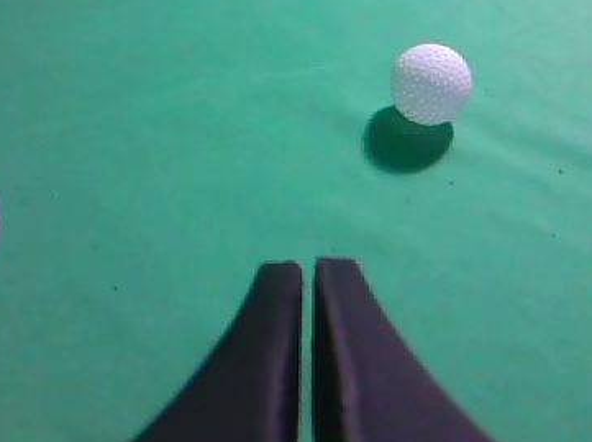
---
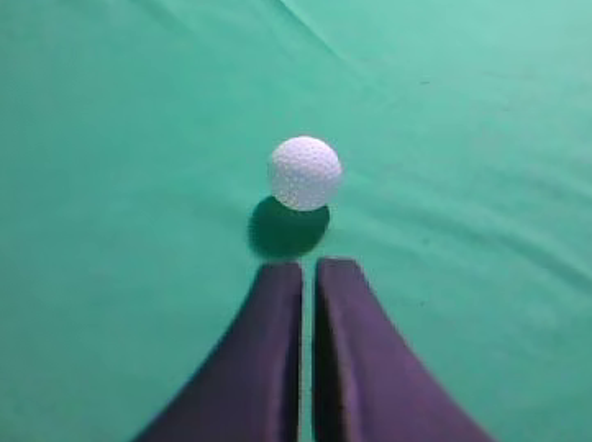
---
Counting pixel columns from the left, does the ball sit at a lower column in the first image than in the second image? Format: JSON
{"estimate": "no"}
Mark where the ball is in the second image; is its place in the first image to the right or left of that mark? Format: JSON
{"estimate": "right"}
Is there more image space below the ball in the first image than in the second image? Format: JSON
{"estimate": "yes"}
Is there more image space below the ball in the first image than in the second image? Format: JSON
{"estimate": "yes"}
